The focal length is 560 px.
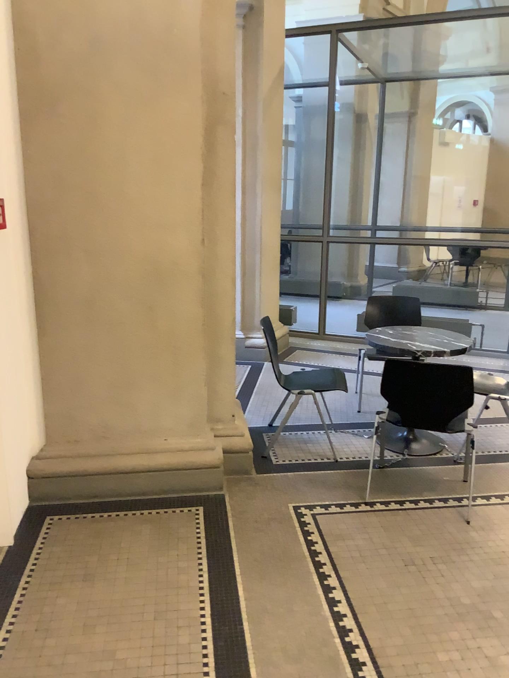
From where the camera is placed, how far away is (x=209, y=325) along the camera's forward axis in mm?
3111

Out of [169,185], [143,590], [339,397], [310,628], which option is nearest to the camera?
[310,628]

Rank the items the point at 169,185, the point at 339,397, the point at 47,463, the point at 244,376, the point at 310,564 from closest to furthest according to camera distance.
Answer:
the point at 310,564 < the point at 169,185 < the point at 47,463 < the point at 339,397 < the point at 244,376

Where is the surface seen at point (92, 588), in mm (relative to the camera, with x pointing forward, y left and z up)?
(2299, 656, -1048)

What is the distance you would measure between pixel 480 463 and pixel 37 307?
254 centimetres

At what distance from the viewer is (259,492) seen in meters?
3.06

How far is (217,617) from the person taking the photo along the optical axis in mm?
2150

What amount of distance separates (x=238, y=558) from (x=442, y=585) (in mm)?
866

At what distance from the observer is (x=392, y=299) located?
15.0 feet

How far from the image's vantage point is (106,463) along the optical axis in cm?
301

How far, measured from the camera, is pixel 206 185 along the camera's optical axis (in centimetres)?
290

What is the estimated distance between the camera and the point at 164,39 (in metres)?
2.62

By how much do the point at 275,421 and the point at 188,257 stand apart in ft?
5.14

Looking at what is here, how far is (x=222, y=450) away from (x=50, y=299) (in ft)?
4.37

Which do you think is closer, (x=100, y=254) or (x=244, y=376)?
(x=100, y=254)

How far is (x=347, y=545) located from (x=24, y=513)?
1.58 m

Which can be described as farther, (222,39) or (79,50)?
(222,39)

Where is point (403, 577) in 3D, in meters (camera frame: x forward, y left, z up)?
(2.38, -0.63, -1.04)

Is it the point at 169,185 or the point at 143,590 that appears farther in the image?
the point at 169,185

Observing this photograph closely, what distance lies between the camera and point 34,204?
2.72 meters

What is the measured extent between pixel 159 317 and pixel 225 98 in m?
1.18

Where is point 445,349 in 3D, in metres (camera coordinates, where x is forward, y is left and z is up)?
(3.36, -1.15, -0.11)

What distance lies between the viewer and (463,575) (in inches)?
94.3
